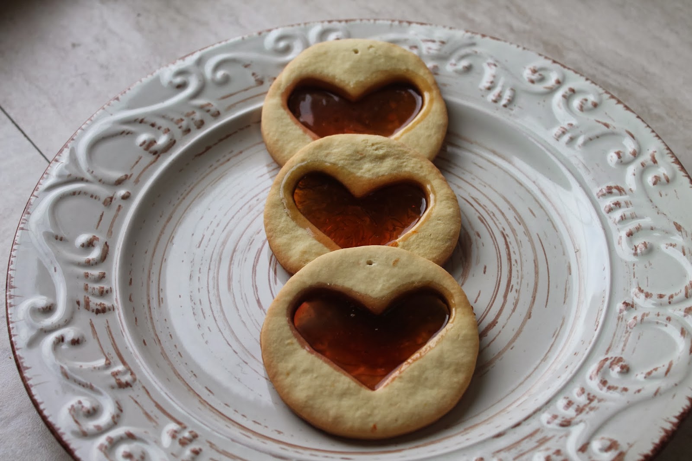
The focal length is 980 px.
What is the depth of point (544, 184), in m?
0.423
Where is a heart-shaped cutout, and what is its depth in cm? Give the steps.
Location: (370, 330)
Edge pixels: (297, 331), (443, 327)
Apparent size = sqrt((443 - 297)^2 + (331 - 327)^2) = 146 px
True size ≈ 5.4 cm
Distance from the camera = focal length * true size / apparent size = 980 * 5.4 / 146 = 36.2 cm
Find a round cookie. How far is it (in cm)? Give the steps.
Location: (405, 382)
Edge pixels: (262, 351), (478, 341)
Apparent size = sqrt((478 - 262)^2 + (351 - 341)^2) = 216 px
True size ≈ 7.8 cm
Distance from the camera = focal length * true size / apparent size = 980 * 7.8 / 216 = 35.4 cm
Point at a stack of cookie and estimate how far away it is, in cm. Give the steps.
Location: (363, 244)
Edge pixels: (349, 40), (376, 435)
Apparent size = sqrt((376 - 349)^2 + (435 - 40)^2) = 396 px
True size ≈ 15.6 cm
Distance from the camera = focal length * true size / apparent size = 980 * 15.6 / 396 = 38.6 cm
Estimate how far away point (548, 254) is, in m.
0.402
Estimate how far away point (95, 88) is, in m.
0.487
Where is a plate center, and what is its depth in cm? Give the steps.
Location: (243, 277)
Edge pixels: (118, 288), (606, 270)
Apparent size = sqrt((606 - 118)^2 + (288 - 270)^2) = 488 px
True size ≈ 19.7 cm
Distance from the camera = focal length * true size / apparent size = 980 * 19.7 / 488 = 39.6 cm
